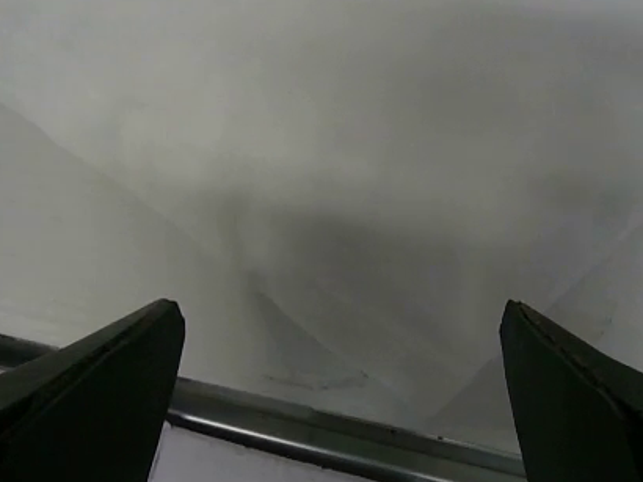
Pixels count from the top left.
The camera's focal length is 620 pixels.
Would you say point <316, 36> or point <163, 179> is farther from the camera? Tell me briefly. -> That's point <163, 179>.
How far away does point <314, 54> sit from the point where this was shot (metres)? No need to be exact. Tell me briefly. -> Estimated at 0.15 metres.
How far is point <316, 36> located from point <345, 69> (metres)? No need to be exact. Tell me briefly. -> Approximately 0.01 metres.
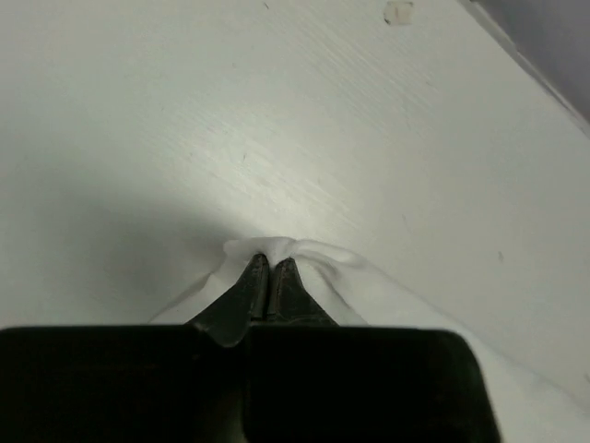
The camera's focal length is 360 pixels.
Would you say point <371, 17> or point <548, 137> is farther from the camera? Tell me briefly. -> That's point <548, 137>.
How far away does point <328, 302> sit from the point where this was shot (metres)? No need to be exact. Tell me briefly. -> Estimated at 0.32 metres.
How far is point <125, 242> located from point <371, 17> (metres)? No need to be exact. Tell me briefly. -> Approximately 0.28 metres.
